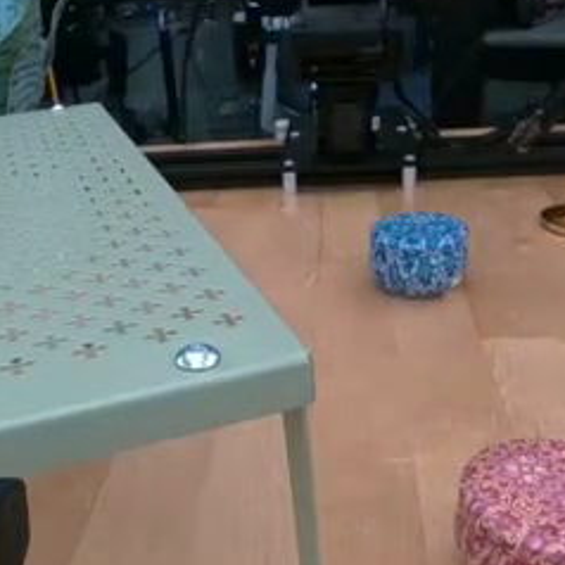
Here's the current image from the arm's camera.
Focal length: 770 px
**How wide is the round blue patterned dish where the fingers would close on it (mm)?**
60mm

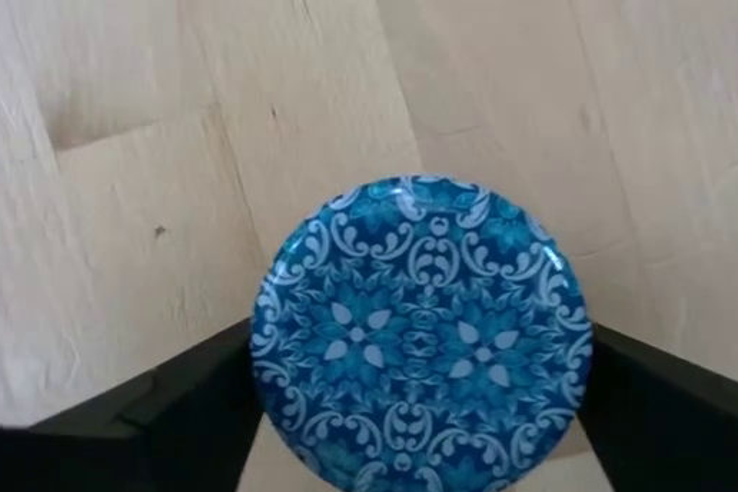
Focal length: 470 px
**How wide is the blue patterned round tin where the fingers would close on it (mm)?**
58mm

